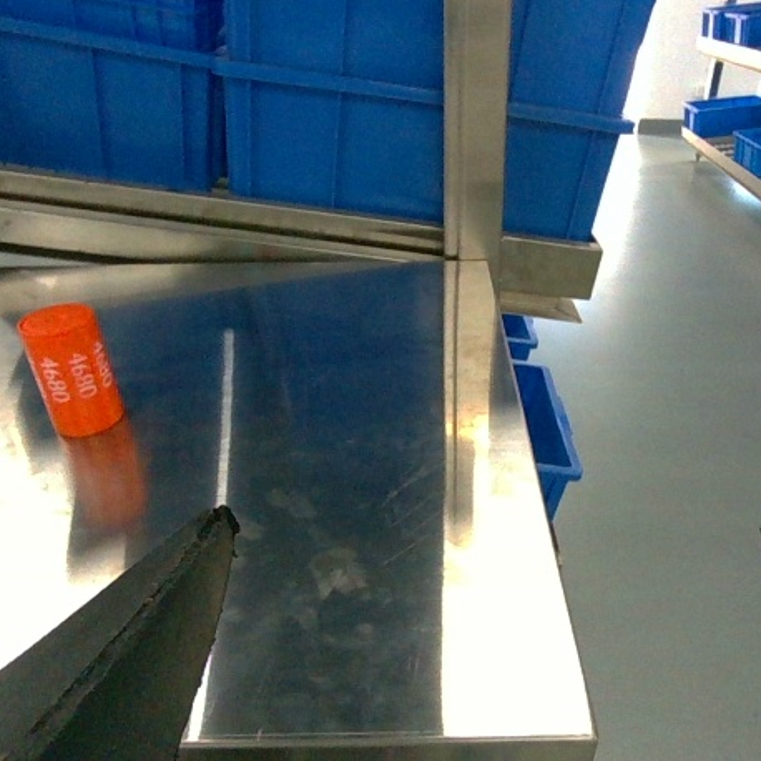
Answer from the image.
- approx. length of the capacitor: 9 cm
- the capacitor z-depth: 45 cm
